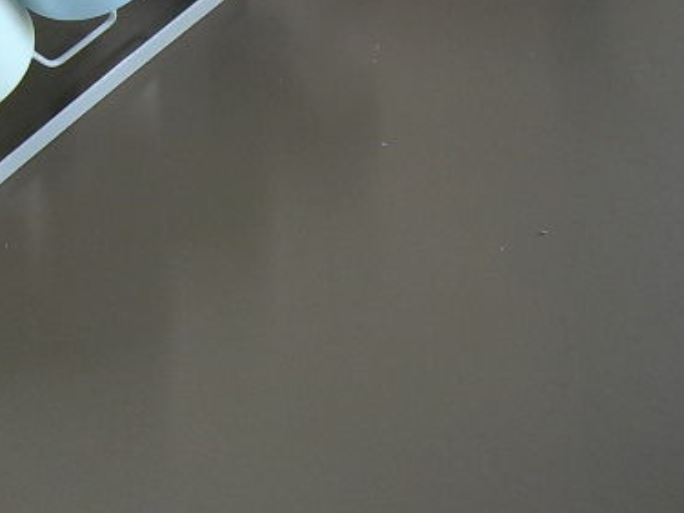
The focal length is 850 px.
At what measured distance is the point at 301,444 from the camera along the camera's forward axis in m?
0.40

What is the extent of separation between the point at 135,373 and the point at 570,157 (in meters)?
0.24

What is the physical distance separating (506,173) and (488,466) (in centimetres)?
14.0

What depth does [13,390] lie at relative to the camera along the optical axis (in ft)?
1.38

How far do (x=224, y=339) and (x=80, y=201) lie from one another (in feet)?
0.34

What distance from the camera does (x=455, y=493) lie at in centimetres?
39.2

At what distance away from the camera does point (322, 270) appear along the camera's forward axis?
16.32 inches

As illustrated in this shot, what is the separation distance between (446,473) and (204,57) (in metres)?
0.24

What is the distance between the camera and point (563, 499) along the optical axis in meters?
0.39

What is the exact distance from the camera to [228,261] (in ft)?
1.38

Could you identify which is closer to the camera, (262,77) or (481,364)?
(481,364)

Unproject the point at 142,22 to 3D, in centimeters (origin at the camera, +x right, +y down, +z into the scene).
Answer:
(-10.3, -12.1, 44.1)

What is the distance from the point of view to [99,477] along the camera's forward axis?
0.41 m

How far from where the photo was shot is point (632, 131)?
410 millimetres

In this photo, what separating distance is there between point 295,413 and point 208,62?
7.21 inches

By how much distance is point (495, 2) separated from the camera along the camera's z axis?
42.8 cm

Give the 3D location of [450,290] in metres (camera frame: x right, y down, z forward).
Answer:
(0.052, 0.016, 0.407)

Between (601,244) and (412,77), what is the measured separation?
4.97 inches

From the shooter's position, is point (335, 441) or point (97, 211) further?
point (97, 211)

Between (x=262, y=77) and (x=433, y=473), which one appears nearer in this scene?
(x=433, y=473)

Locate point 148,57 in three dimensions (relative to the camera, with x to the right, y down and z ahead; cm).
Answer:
(-9.9, -10.3, 43.9)
